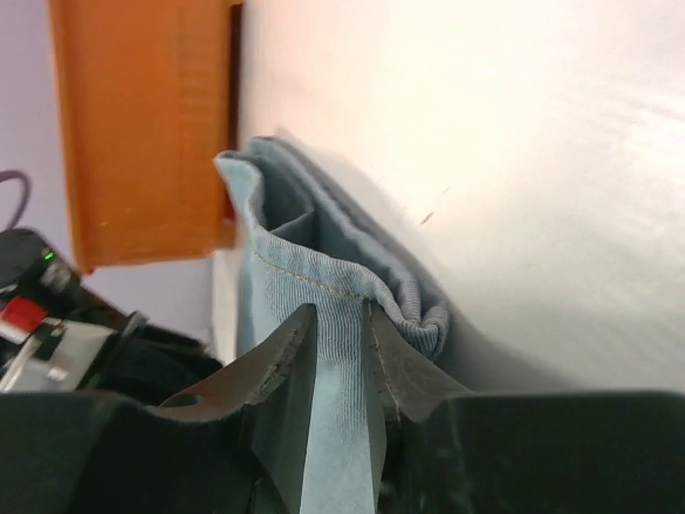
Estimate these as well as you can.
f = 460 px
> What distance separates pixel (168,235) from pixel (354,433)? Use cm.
39.9 centimetres.
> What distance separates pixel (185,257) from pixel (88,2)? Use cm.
26.1 centimetres.
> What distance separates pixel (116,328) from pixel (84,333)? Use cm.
5.4 centimetres.
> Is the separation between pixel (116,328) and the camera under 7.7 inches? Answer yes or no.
No.
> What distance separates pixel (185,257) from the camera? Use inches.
21.4 inches.
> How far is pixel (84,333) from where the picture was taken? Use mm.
304 millimetres.
